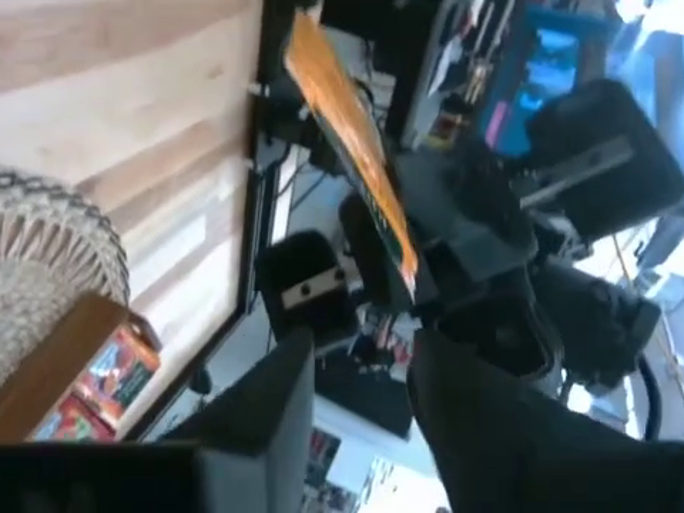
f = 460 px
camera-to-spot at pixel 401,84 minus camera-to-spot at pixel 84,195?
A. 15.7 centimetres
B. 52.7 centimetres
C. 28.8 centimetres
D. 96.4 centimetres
B. 52.7 centimetres
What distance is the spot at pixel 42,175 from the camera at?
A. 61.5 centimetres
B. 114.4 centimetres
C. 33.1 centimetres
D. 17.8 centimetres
C. 33.1 centimetres
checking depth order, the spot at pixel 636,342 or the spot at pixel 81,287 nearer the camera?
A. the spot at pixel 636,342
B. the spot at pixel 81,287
A. the spot at pixel 636,342
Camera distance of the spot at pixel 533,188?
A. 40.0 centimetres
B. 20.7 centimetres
B. 20.7 centimetres
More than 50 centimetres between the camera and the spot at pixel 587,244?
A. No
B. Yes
A. No
